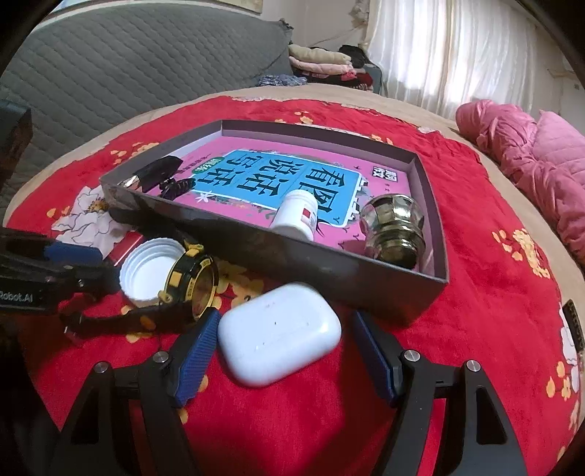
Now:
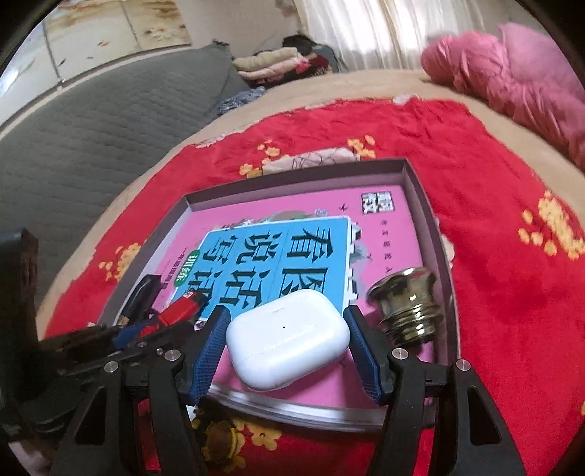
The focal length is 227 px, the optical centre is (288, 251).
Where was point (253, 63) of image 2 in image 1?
[306, 55]
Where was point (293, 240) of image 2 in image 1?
[313, 170]
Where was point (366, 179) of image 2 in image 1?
[380, 158]
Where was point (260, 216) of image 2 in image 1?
[286, 152]
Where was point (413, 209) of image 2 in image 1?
[412, 184]
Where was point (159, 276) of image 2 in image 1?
[180, 162]
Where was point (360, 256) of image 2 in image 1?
[365, 194]
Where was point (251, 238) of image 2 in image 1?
[276, 160]
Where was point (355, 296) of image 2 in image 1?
[358, 211]
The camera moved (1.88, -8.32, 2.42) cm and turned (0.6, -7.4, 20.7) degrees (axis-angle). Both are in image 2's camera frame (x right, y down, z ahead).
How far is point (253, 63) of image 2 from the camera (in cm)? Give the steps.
In image 1: (306, 55)
Lens distortion: too large to triangulate
Depth by eye ~ 129.8 cm
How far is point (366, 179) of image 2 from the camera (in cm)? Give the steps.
In image 1: (380, 158)
Lens distortion: too large to triangulate
Depth by eye ~ 22.3 cm
